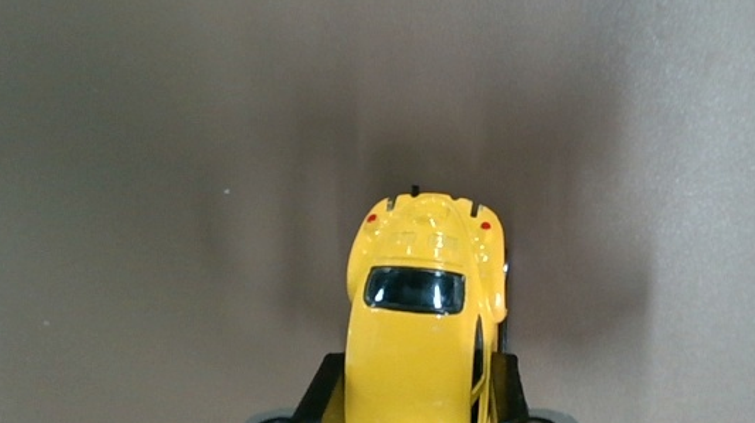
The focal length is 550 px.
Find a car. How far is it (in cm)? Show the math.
Location: (428, 251)
Opposite edges: (346, 349), (492, 353)
Size in the image = sqrt((492 - 346)^2 + (353 - 349)^2) = 146 px
Physical size: about 3.8 cm
Depth = focal length * physical size / size in the image = 550 * 3.8 / 146 = 14.3 cm
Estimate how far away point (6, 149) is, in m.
0.192
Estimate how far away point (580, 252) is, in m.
0.161
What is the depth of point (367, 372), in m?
0.137
